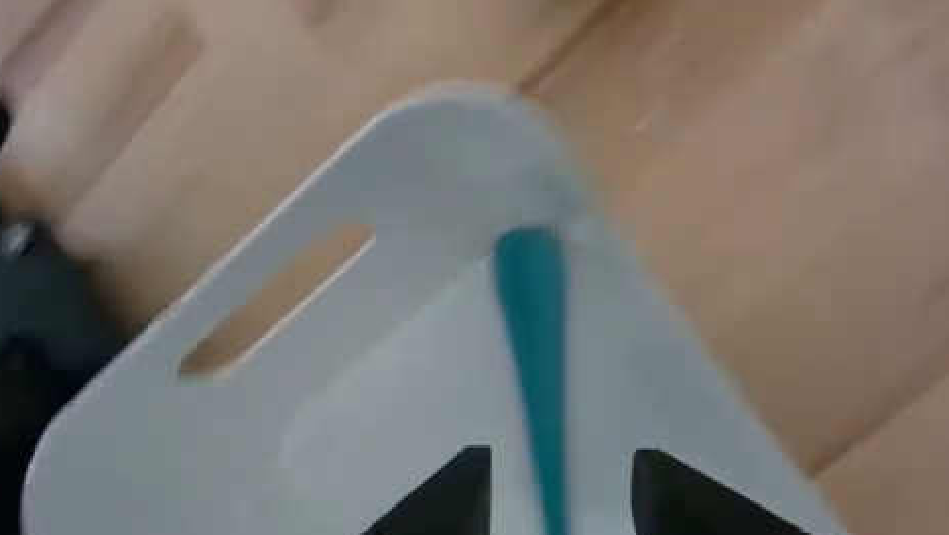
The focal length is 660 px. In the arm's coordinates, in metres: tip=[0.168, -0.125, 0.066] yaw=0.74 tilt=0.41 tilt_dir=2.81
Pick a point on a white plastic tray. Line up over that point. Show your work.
White plastic tray: at (354, 365)
Going straight down, the gripper lands at: (604, 437)
Gap right in the picture: about -0.077 m
Gap up in the picture: about 0.021 m
Picture right, in the arm's axes = (cos(yaw), sin(yaw)) = (cos(0.74), sin(0.74)) = (0.738, 0.674)
Picture up, in the arm's axes = (-sin(yaw), cos(yaw)) = (-0.674, 0.738)
Move = gap right * picture right + gap up * picture up = -0.077 * (0.738, 0.674) + 0.021 * (-0.674, 0.738) = (-0.071, -0.036) m
Goal = tip + move = (0.168, -0.125) + (-0.071, -0.036) = (0.097, -0.161) m
Distance to move = sqrt((-0.071)^2 + (-0.036)^2) = 0.080 m
Lined up already (within 0.02 m)? 0.080 >= 0.02, so no
